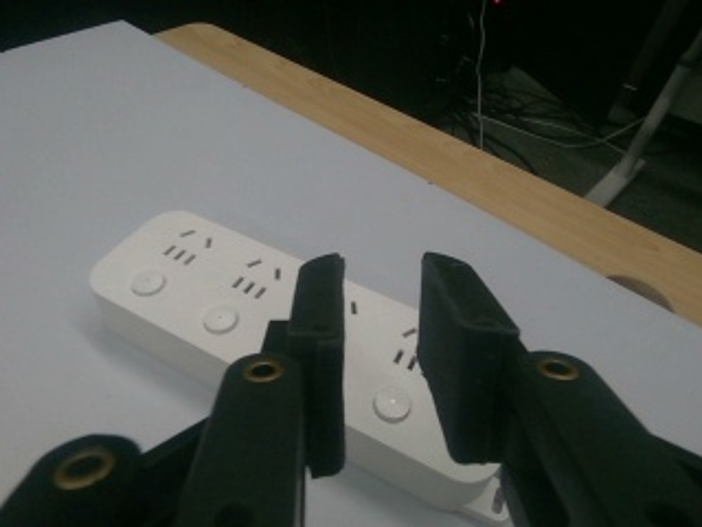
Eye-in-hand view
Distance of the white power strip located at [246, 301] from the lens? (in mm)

215 mm.

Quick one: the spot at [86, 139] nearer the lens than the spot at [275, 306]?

No.

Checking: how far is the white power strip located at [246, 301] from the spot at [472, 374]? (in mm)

154 mm.

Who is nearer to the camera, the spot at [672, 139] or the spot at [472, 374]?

The spot at [472, 374].

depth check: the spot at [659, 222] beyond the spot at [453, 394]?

Yes.

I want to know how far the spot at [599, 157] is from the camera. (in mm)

1588 mm.

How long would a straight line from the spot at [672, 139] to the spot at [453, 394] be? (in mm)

2001 mm.

